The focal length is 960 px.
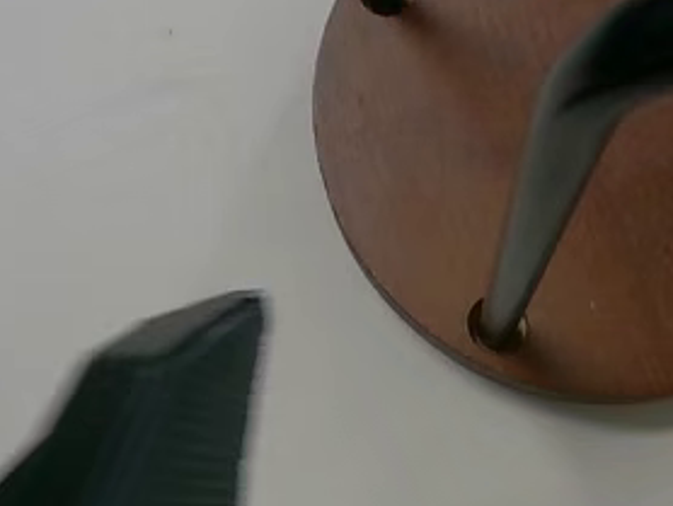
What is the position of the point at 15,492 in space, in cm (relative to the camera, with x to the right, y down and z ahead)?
(-2.1, 1.6, 6.8)

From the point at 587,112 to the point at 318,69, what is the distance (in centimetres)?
11.3

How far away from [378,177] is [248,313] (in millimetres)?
69

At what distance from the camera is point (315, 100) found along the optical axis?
6.70 inches

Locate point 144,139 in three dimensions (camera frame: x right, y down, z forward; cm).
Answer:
(-3.3, -2.0, 17.1)

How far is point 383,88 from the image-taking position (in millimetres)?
170

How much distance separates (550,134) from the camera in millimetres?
69

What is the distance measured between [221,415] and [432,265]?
7.6 centimetres

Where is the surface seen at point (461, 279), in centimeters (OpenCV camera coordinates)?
(2.1, 0.4, 15.9)

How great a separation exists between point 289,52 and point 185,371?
10.7 cm

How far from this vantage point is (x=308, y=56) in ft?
0.575

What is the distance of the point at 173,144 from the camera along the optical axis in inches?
6.71

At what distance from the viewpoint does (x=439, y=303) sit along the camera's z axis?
15.7cm

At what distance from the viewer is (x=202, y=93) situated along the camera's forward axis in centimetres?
17.3

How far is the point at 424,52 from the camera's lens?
0.172 meters

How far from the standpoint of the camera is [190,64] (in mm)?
175
